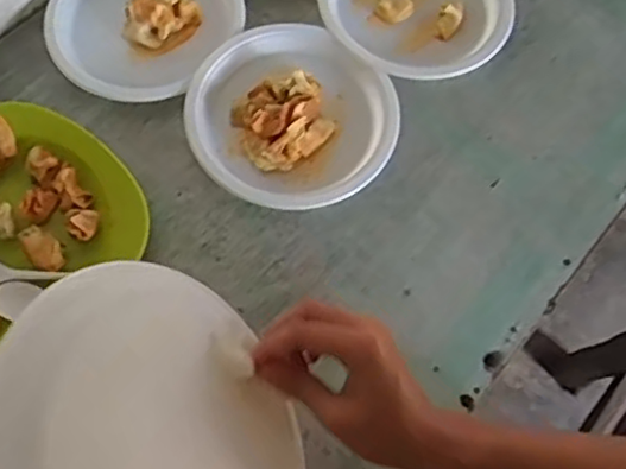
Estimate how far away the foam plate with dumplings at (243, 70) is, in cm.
72.7
